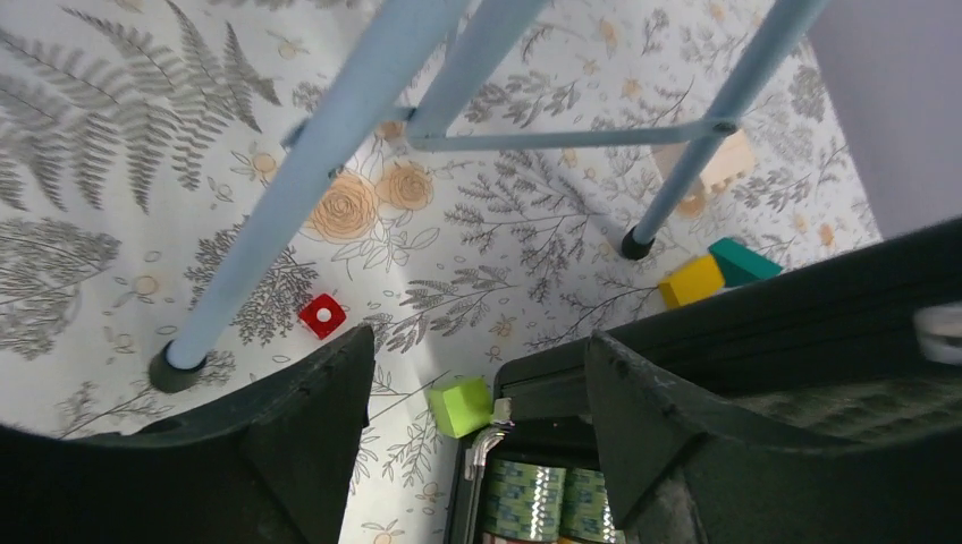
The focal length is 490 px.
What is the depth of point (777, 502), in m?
0.05
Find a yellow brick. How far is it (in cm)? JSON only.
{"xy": [695, 280], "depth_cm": 35.0}
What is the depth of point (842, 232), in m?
0.46
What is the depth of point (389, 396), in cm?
25.9
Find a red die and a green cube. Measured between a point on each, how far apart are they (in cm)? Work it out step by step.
Red die: at (322, 328), depth ≈ 23.5 cm
Green cube: at (458, 401), depth ≈ 24.8 cm
Difference in the image plane ≈ 7.6 cm
Depth difference = 24.8 - 23.5 = 1.3 cm
Straight-line distance = √(difference in the image plane² + depth difference²) = √(7.6² + 1.3²) = 7.7 cm
